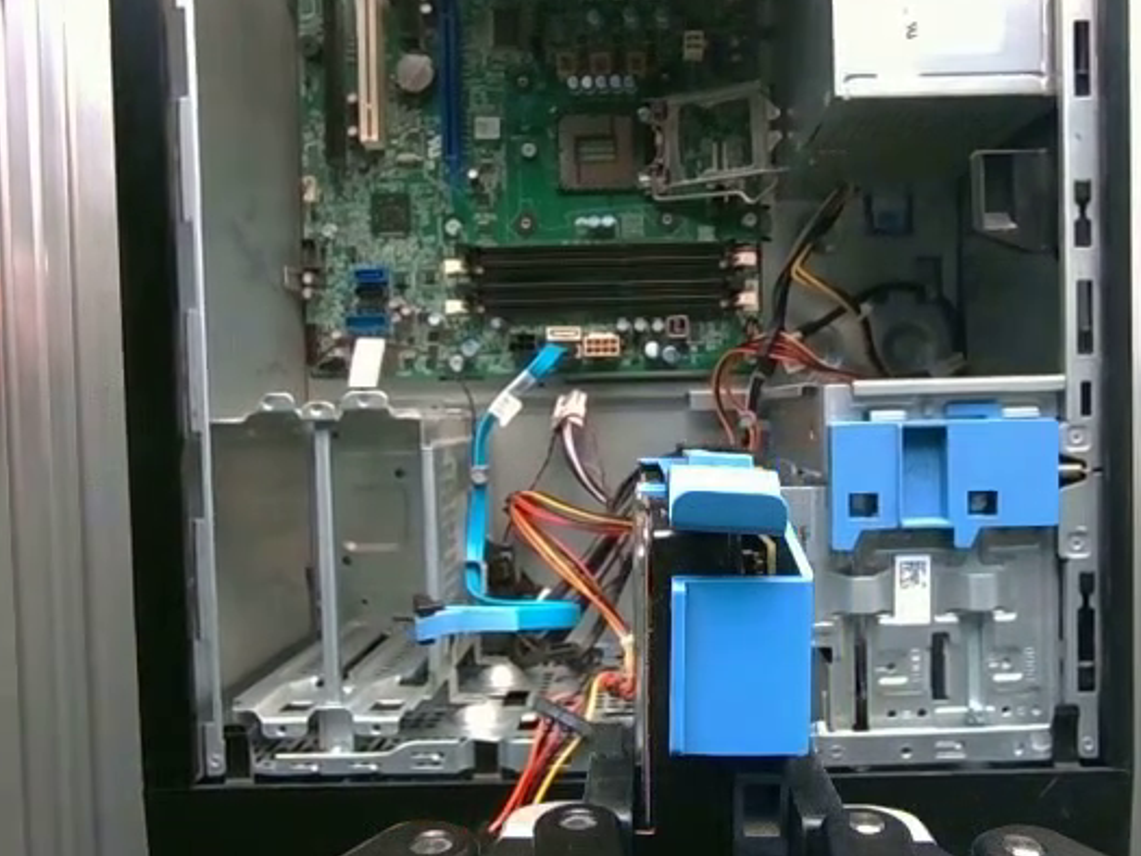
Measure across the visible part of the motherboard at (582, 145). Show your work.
Physical span ≈ 24.7 cm
Opposite edges: (303, 145), (774, 145)
Span in the image = 774 - 303 = 471 px
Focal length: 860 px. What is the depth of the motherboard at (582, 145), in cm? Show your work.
Depth = focal length · physical span / span in the image = 860 · 24.7 / 471 = 45.1 cm
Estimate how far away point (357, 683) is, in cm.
35.3
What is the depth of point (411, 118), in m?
0.453
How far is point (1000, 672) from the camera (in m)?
0.315
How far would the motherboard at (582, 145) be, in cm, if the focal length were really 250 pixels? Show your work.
Depth = focal length · physical span / span in the image = 250 · 24.7 / 471 = 13.1 cm
